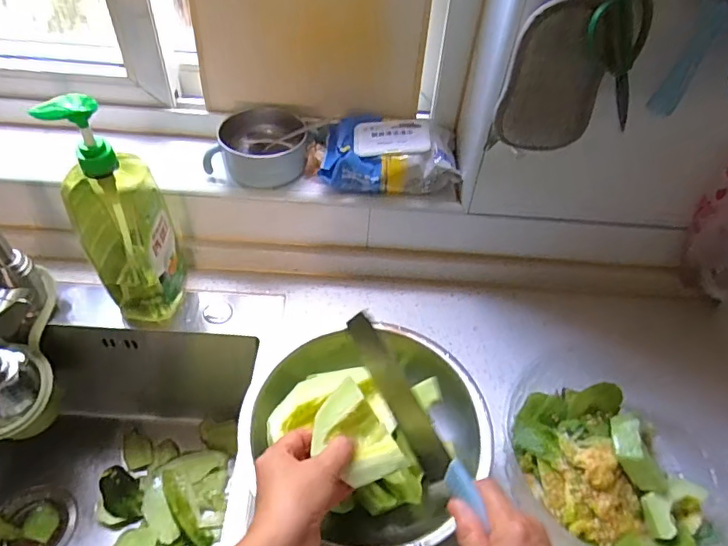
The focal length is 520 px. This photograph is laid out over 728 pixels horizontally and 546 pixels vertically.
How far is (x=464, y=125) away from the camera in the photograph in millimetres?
678

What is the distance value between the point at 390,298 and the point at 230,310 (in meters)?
0.215

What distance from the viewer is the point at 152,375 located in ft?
2.744

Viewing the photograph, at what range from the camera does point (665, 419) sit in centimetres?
59.8

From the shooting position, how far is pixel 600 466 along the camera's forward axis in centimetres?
52.6

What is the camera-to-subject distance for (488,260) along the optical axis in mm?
738

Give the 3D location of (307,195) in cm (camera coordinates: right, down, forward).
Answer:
(-7.2, -9.8, 66.0)

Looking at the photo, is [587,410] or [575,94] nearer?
[575,94]

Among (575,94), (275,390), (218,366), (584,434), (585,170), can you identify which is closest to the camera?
(575,94)

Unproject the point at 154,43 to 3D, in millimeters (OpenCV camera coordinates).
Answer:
(-260, -284, 644)

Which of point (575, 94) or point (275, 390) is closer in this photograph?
point (575, 94)

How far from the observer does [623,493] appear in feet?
1.761

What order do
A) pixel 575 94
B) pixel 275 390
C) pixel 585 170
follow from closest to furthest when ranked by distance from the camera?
pixel 575 94 < pixel 275 390 < pixel 585 170

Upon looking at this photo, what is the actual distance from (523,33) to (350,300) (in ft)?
1.257

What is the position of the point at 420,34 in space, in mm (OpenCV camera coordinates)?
(70, -294, 640)

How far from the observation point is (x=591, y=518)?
20.17 inches

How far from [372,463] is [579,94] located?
39.1 centimetres

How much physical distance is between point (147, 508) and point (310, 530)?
18.10 inches

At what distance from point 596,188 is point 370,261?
1.065ft

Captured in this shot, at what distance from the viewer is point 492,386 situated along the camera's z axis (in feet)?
2.073

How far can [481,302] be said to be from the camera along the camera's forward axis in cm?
73.0

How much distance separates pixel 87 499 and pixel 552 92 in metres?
0.778
